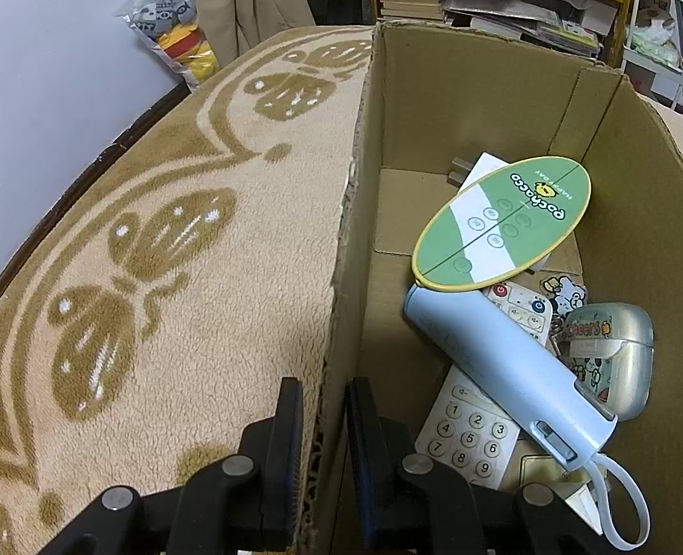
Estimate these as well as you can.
The distance between the lens and the cardboard box at (647, 230) is 15 cm.
The spot at pixel (138, 174) appears at a camera distance of 32 cm.
The spot at pixel (399, 104) and the spot at pixel (138, 174) are 25 cm apart.
Going straight from the cardboard box at (647, 230) to the spot at pixel (623, 121) covers 6 cm.
Between the spot at pixel (280, 20) and the spot at pixel (399, 104), the one that lies farther from the camera is the spot at pixel (280, 20).
Of the spot at pixel (623, 121) and the spot at pixel (357, 39), the one nearer the lens is the spot at pixel (623, 121).
